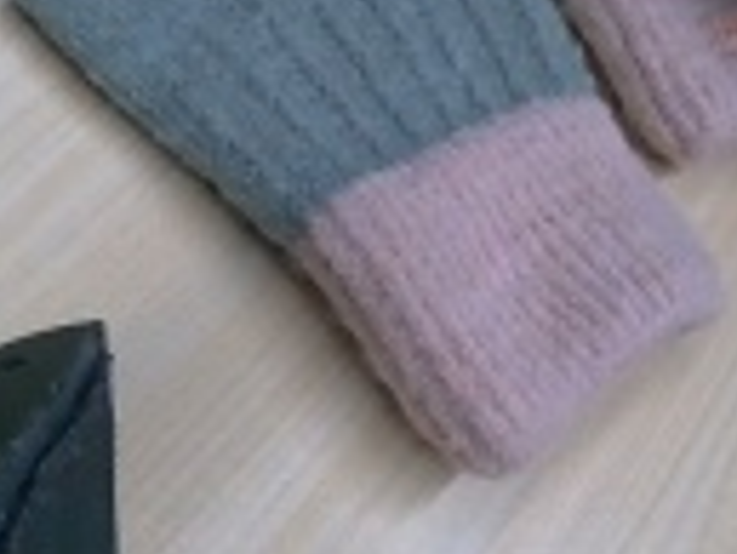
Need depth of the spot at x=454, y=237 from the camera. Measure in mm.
Roughly 209 mm from the viewpoint.
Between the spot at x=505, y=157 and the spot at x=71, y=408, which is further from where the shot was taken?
the spot at x=505, y=157
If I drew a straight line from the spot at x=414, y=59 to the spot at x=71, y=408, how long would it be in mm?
Straight line: 152 mm.
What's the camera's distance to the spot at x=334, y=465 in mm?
The depth is 201 mm.
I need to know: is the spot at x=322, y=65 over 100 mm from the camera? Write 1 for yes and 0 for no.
1
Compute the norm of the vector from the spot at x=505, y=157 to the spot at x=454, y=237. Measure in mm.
I get 26 mm.
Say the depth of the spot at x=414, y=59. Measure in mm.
Close to 231 mm.
